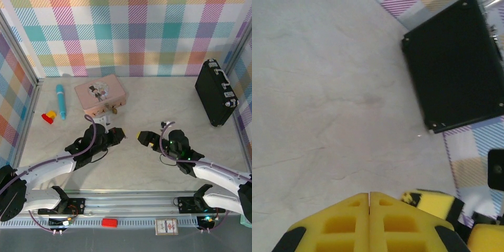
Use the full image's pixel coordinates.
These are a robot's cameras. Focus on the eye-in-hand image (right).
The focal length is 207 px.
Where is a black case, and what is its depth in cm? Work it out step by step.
Location: (460, 63)
Edge pixels: (439, 12), (473, 123)
Size in the image = sqrt((473 - 439)**2 + (123 - 12)**2) = 116 px
True size ~ 29.2 cm
Distance from the camera = focal length * true size / size in the image = 207 * 29.2 / 116 = 52.1 cm
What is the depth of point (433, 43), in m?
0.535
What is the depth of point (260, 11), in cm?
27.5
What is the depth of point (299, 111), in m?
0.279
